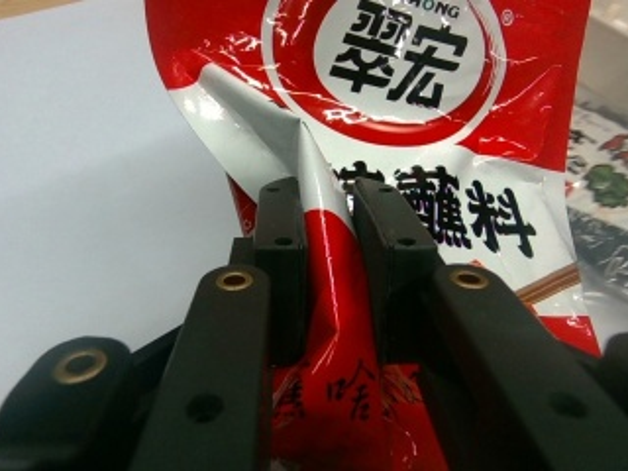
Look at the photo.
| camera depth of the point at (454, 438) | 7 cm |
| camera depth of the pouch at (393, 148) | 14 cm |
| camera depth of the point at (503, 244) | 13 cm |
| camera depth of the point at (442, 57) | 14 cm |
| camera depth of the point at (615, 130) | 29 cm |
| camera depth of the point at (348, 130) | 14 cm |
